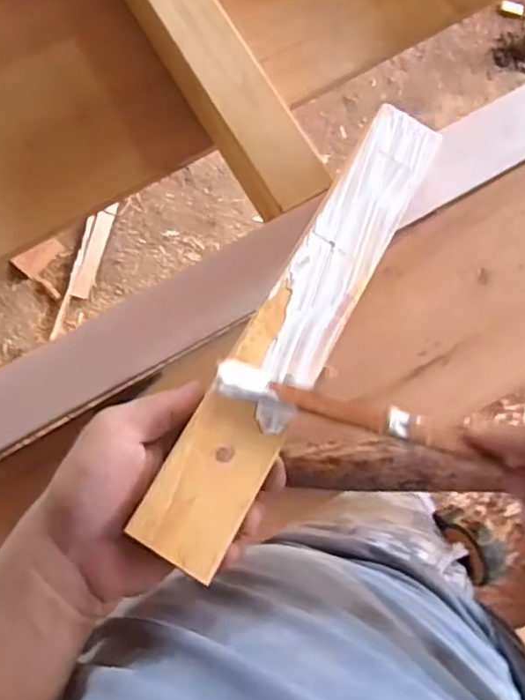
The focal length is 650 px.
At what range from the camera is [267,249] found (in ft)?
1.57

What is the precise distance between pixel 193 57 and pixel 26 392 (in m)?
0.29

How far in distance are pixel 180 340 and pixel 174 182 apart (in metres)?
1.02

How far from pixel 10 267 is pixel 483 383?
3.672 ft

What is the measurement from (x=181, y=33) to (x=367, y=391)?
32.0cm

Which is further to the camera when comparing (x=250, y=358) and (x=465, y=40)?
(x=465, y=40)

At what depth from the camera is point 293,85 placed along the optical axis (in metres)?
0.59

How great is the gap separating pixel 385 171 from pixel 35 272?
1.09 metres

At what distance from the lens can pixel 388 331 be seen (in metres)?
0.53

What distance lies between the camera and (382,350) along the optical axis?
0.53 meters

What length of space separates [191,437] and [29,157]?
1.124 ft

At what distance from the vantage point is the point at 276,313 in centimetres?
39.5

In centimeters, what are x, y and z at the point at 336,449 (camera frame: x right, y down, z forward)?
(5.3, 7.0, 49.7)

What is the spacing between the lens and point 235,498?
365mm

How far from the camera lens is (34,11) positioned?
560 mm

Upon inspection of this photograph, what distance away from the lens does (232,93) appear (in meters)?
0.49

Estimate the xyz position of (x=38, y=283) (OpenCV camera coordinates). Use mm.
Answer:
(-484, -145, 1372)

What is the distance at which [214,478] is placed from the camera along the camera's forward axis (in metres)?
0.36

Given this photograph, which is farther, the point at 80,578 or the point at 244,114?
the point at 244,114

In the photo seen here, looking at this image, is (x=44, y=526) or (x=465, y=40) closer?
(x=44, y=526)

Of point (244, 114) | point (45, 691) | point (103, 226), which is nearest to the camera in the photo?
point (45, 691)

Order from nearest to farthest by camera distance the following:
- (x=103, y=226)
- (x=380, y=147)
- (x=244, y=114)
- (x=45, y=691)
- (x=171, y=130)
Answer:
(x=45, y=691)
(x=380, y=147)
(x=244, y=114)
(x=171, y=130)
(x=103, y=226)

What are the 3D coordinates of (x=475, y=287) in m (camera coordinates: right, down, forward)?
(0.170, -0.052, 0.535)
